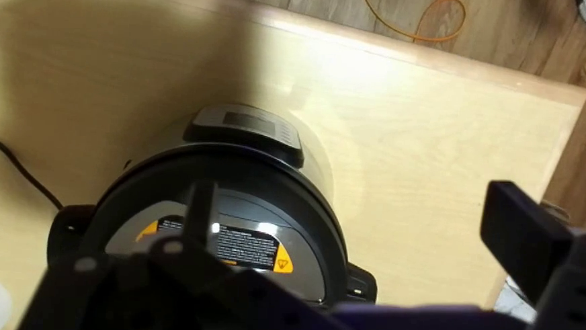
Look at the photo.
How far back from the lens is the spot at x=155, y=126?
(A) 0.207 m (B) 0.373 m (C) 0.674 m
(C)
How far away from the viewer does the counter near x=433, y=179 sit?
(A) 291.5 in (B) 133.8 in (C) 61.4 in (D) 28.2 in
(D)
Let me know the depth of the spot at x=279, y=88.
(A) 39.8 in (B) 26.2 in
(B)
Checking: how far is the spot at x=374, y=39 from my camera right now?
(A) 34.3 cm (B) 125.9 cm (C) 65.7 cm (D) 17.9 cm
(C)
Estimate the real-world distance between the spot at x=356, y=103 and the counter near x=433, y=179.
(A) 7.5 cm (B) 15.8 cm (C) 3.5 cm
(B)
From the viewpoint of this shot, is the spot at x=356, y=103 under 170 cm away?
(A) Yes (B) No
(A)
